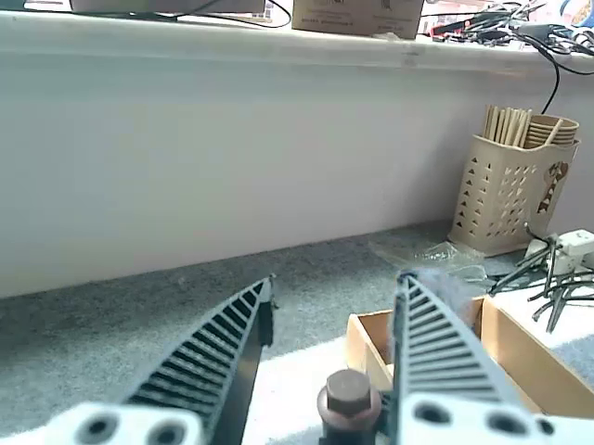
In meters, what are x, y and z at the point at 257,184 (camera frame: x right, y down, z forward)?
(-0.049, -0.046, 0.514)

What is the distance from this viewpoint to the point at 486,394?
7.8 cm

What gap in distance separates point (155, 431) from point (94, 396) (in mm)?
318

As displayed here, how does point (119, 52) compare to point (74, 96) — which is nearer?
point (119, 52)

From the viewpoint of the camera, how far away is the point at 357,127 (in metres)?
0.543

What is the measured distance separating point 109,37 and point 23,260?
0.244 meters

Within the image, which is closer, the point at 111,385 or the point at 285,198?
the point at 111,385

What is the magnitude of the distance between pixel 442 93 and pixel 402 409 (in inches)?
22.74

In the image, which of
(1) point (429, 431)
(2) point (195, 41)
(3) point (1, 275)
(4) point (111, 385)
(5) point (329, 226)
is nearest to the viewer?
(1) point (429, 431)

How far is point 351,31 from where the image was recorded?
0.480 metres

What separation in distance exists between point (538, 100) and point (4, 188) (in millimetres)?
737

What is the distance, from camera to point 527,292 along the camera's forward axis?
523mm

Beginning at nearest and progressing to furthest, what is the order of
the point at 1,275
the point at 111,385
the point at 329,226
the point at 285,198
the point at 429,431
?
the point at 429,431
the point at 111,385
the point at 1,275
the point at 285,198
the point at 329,226

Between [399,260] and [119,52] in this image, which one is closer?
[119,52]

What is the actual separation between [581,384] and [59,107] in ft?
1.641

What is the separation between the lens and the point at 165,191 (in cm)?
46.7

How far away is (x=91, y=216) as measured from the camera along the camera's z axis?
44.4 centimetres

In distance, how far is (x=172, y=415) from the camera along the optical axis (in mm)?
75

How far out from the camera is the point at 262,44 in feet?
1.336

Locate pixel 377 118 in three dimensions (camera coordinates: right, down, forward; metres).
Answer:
(0.105, -0.136, 0.549)

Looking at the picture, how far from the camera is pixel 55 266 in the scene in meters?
0.450

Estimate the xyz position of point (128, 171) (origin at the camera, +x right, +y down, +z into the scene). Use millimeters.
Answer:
(-177, -52, 440)

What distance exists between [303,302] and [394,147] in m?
0.260
